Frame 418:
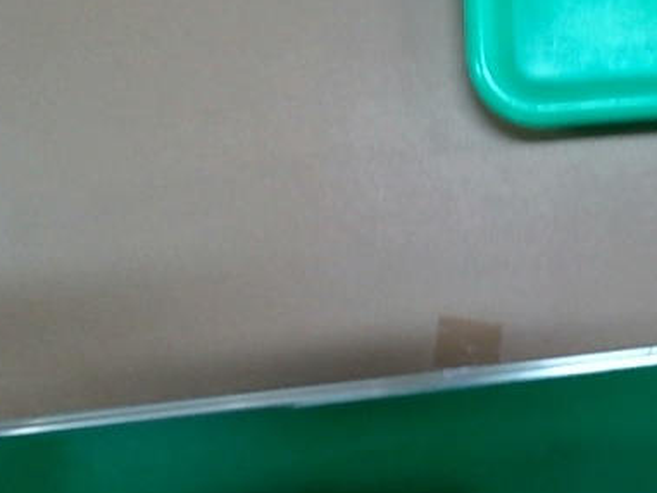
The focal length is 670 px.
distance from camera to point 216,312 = 32 cm
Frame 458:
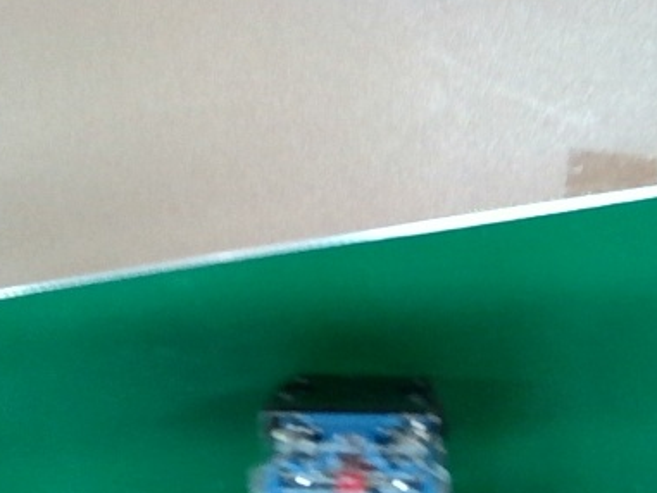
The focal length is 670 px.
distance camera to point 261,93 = 22 cm
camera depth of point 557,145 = 20 cm
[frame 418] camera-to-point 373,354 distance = 30 cm
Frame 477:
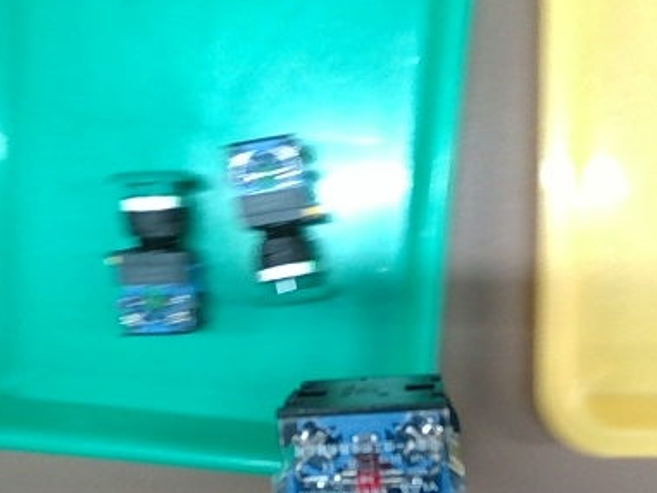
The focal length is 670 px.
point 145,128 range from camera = 36 cm
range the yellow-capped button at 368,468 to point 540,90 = 25 cm
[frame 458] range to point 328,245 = 15 cm
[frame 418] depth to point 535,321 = 29 cm
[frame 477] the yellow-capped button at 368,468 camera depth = 13 cm
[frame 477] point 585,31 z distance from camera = 32 cm
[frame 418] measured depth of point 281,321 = 31 cm
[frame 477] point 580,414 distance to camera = 31 cm
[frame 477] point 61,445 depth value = 35 cm
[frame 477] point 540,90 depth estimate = 33 cm
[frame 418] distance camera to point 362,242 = 30 cm
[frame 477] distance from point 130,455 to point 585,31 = 31 cm
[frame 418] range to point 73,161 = 33 cm
